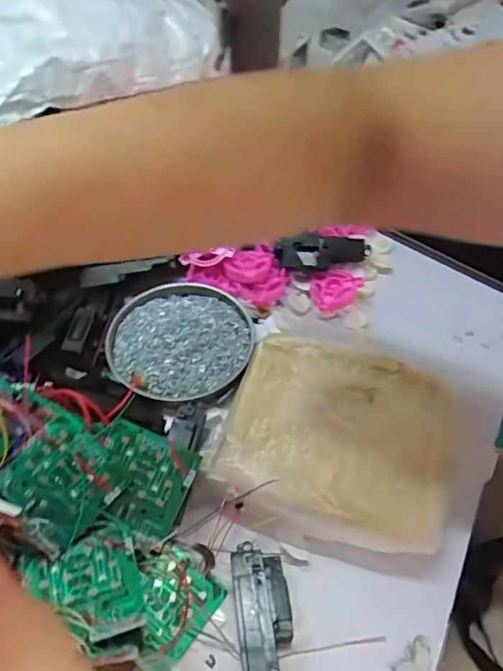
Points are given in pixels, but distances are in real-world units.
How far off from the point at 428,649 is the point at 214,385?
26.1cm

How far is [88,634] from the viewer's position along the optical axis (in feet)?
1.040

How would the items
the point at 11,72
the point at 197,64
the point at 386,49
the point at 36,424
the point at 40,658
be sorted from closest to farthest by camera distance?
the point at 40,658 → the point at 36,424 → the point at 11,72 → the point at 197,64 → the point at 386,49

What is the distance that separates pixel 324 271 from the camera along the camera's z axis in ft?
1.840

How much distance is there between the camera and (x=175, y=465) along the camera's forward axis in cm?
39.2

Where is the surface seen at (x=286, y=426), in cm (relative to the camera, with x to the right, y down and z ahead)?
(2.8, 7.3, 41.9)

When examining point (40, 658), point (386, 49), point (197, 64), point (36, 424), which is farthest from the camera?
point (386, 49)

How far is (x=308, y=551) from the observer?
0.398 meters

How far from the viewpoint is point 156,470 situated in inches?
15.43

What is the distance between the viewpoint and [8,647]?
250mm

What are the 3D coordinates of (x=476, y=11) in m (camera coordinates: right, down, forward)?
(0.305, -0.438, 0.709)

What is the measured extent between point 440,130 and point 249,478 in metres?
0.268

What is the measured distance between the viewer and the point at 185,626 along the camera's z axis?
0.363 metres

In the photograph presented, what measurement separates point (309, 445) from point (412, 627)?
0.144 meters

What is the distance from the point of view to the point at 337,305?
1.748 feet

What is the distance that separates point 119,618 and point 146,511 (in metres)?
0.076

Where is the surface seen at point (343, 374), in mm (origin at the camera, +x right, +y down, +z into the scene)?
(80, 34, 458)

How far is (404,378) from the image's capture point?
0.456 meters

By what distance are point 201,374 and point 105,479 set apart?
137 mm

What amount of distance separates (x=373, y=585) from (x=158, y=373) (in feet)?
0.802

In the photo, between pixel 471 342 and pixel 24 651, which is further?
pixel 471 342

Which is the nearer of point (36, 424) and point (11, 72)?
point (36, 424)

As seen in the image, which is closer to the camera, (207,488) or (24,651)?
(24,651)
